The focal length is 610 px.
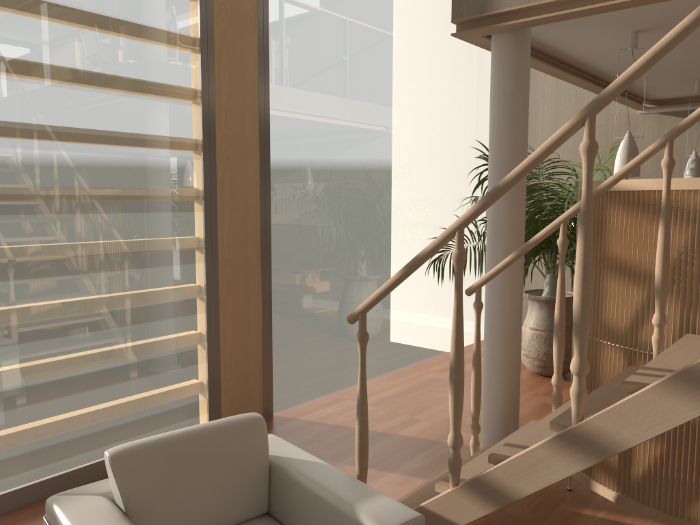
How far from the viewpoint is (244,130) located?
13.1 feet

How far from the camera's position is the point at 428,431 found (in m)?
4.08

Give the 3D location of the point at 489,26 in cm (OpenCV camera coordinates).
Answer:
(70, -118, 302)

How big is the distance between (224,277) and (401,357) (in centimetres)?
223

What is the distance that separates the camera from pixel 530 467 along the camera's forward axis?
1912mm

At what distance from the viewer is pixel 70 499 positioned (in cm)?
197

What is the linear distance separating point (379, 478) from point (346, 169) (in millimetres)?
2425

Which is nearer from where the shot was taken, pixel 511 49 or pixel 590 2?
pixel 590 2

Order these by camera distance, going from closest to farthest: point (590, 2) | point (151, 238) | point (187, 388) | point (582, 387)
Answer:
point (582, 387), point (590, 2), point (151, 238), point (187, 388)

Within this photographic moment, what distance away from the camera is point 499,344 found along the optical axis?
10.7ft

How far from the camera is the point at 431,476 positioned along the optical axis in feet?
11.2

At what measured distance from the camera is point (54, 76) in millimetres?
3043

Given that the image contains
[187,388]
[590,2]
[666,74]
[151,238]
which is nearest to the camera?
[590,2]

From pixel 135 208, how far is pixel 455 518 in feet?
7.82

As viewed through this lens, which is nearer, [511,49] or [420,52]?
[511,49]

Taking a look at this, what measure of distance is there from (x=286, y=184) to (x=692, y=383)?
3173mm

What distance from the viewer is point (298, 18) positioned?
14.1ft

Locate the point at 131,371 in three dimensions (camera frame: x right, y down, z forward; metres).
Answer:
(-1.25, 0.63, 3.48)

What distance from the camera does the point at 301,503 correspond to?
6.86 feet

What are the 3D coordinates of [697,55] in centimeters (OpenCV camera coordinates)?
(225, -134, 392)

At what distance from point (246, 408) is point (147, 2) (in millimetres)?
2611

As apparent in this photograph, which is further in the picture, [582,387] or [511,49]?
[511,49]

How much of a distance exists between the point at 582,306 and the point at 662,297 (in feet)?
3.08
